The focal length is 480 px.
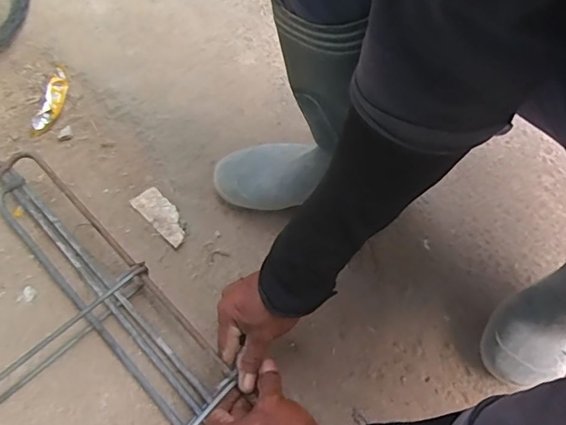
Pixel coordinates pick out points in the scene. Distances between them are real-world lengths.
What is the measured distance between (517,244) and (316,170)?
0.30 metres

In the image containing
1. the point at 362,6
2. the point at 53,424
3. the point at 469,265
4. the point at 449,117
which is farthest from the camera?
the point at 469,265

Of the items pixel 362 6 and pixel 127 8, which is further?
pixel 127 8

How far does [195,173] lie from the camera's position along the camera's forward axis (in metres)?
0.67

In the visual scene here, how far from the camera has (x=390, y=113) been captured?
0.34 metres

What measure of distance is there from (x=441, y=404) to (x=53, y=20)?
0.80 metres

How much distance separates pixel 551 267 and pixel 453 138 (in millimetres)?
406

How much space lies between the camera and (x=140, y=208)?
0.65 meters

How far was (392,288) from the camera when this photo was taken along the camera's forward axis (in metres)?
0.62

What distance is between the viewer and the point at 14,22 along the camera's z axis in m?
0.76

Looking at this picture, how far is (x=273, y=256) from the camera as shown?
1.455 ft

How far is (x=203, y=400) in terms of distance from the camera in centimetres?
52.8

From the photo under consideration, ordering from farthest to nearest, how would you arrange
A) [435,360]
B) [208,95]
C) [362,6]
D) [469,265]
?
1. [208,95]
2. [469,265]
3. [435,360]
4. [362,6]

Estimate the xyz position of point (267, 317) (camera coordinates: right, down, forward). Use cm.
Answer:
(-1.5, 10.2, 46.5)

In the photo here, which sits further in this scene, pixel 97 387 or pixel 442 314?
pixel 442 314

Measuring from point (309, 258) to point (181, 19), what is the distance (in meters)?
0.54

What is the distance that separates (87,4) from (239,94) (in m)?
0.32

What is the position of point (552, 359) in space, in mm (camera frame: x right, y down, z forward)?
(306, 166, 557)

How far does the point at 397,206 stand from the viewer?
41.4 centimetres

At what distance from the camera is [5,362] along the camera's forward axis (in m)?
0.53

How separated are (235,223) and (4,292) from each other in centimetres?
29.6

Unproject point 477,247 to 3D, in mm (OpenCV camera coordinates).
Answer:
(263, 47, 660)

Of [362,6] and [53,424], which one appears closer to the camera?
[362,6]
